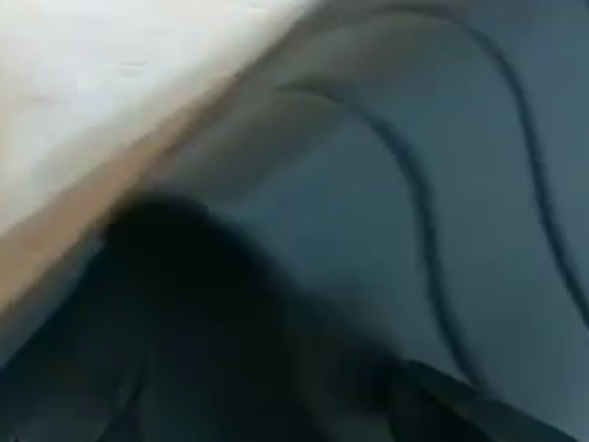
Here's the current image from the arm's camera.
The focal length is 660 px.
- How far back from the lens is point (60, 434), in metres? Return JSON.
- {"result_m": 0.071}
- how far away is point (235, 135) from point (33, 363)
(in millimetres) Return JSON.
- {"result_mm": 58}
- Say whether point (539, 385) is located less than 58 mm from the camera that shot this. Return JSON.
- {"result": false}
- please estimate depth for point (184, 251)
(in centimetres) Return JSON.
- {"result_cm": 11.9}
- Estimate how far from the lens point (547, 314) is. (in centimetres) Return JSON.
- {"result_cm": 12.7}
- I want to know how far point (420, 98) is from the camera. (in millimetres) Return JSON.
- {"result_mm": 109}
